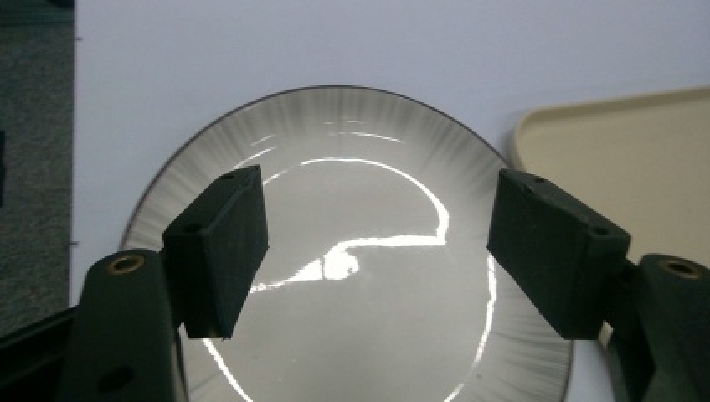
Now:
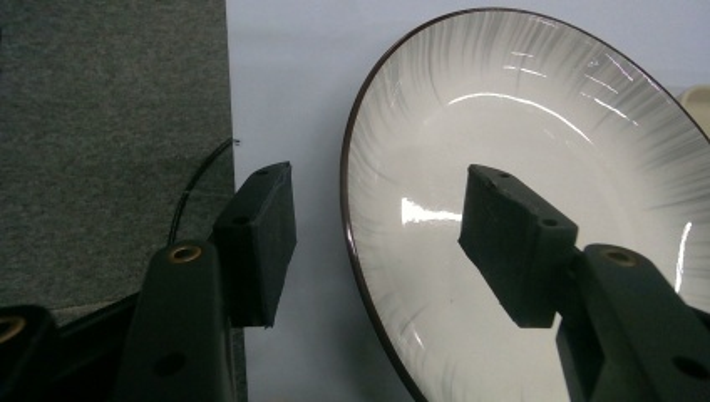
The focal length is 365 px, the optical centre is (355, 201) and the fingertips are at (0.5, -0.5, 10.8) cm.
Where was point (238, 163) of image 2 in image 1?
[74, 262]
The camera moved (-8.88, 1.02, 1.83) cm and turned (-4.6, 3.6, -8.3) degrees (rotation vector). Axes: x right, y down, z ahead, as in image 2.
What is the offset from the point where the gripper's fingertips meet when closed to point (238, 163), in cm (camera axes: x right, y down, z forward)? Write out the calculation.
Same point in image 1: (74, 262)
Lens distortion: small
With the camera's turn undone = (74, 262) rotated by (4.6, -3.6, 8.3) degrees = (33, 190)
Disparity in x = 33 - 238 = -205 px
Pixels from centre = 33 - 355 = -322 px
Depth = (focal length * move right - pixels from centre * move ahead) / disparity = (365 * (-8.88) - (-322) * 1.83) / (-205) = (-3241.2 - (-589.26)) / (-205) = -2651.94 / (-205) = 12.9 cm
Right of the camera = (x - centre x) * depth / focal length = (238 - 355) * 12.9 / 365 = -4.1 cm
Down from the camera = (y - centre y) * depth / focal length = (163 - 201) * 12.9 / 365 = -1.3 cm
From the fingertips = (right, down, depth) - fingertips = (-4.1, -1.3, 12.9) - (0.5, -0.5, 10.8) = (-4.6, -0.8, 2.1) cm
Between the fingers? no
